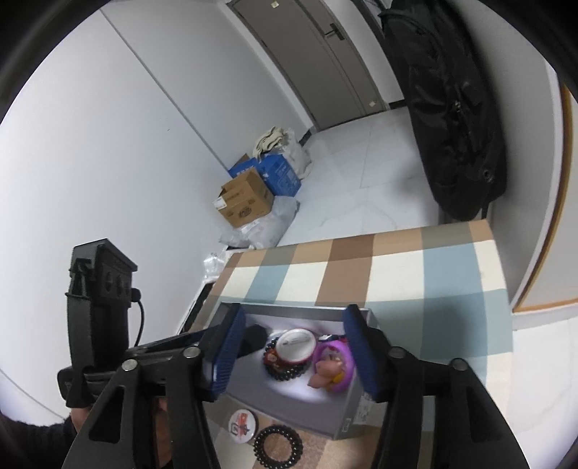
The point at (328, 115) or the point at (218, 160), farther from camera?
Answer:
It would be the point at (328, 115).
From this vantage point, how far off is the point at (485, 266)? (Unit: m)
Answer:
The depth is 0.16 m.
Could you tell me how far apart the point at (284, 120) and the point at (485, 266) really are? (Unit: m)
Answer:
2.22 m
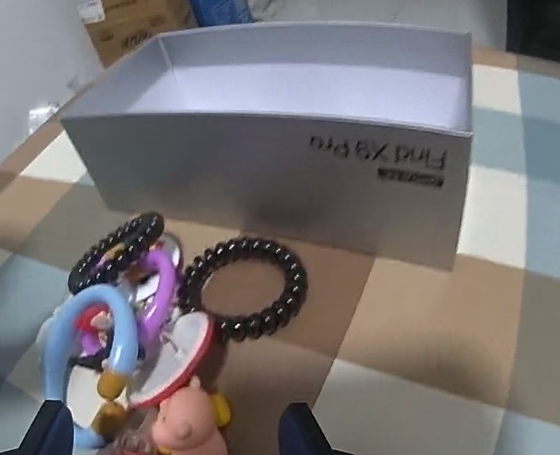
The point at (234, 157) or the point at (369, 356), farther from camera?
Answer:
It would be the point at (234, 157).
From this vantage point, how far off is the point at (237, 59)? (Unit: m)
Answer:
The depth is 0.26 m.
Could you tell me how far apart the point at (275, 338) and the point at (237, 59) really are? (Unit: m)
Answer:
0.17 m
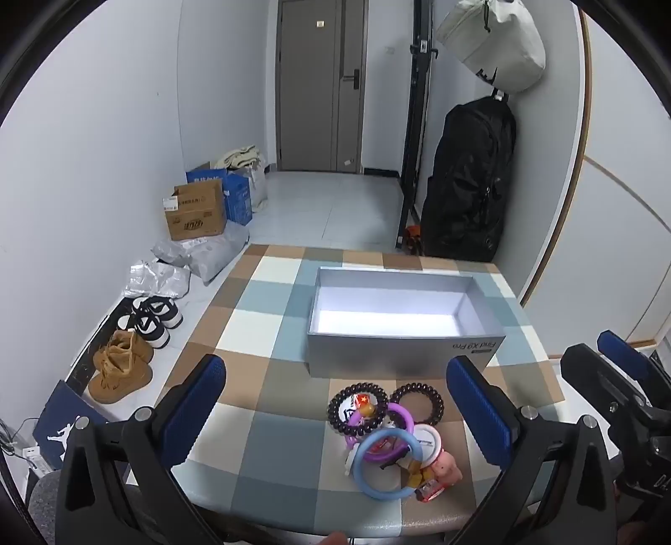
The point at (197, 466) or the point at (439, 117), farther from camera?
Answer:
It would be the point at (439, 117).
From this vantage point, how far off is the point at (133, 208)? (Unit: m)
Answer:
The depth is 0.80 m.
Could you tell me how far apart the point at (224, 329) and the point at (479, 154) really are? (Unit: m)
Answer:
0.55 m
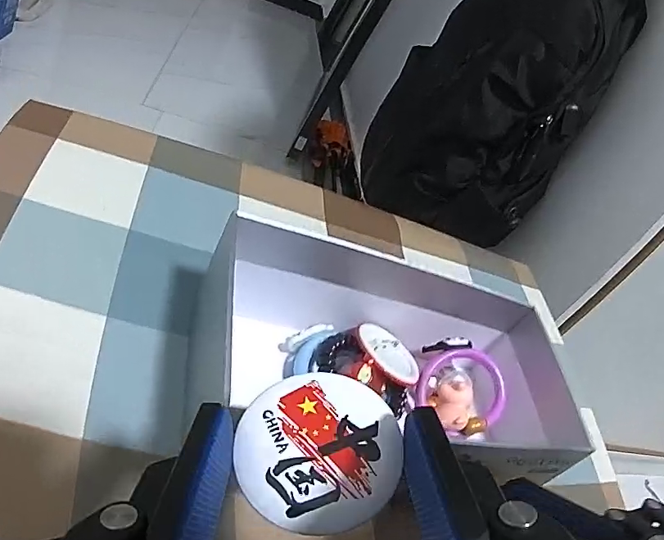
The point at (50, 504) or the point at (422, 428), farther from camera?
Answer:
It would be the point at (50, 504).
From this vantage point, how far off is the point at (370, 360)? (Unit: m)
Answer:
The depth is 0.24 m.
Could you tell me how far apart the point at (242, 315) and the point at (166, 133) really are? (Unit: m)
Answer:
0.96 m
